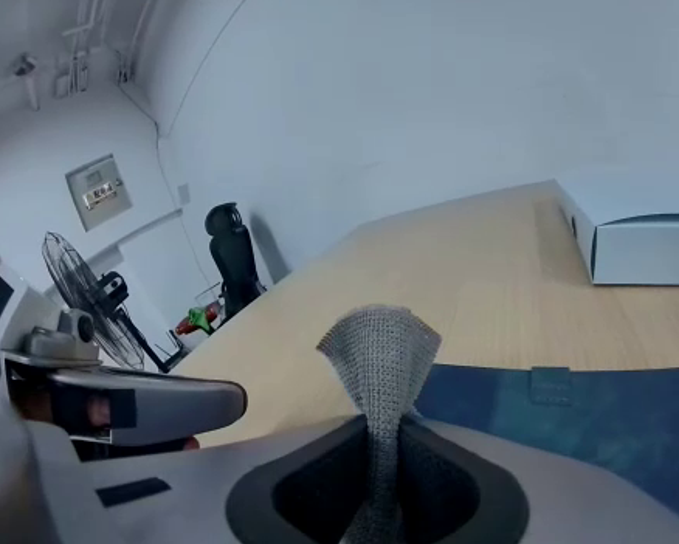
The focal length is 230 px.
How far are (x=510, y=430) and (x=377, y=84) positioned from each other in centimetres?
105.7

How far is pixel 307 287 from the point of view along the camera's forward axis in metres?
0.526

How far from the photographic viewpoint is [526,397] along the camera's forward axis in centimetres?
9.0

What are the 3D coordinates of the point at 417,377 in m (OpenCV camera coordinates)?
(0.035, 0.049, 0.097)

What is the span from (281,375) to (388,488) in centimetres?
20.6

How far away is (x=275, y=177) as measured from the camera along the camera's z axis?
132.5cm

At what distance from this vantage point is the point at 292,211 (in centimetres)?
136.8

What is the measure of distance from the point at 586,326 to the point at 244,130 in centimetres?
167.5

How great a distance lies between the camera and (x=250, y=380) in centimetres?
28.2

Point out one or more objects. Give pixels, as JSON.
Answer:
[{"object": "blue notebook", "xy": [616, 416]}]

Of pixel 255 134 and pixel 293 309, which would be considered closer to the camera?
pixel 293 309

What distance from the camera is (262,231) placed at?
64.52 inches

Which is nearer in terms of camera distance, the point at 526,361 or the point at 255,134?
the point at 526,361

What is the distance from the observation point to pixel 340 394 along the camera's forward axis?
19.1 cm

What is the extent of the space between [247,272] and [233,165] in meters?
0.718

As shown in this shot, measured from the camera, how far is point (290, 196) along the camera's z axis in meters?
1.320

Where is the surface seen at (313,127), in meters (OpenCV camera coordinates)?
(-0.134, -0.666, 1.033)
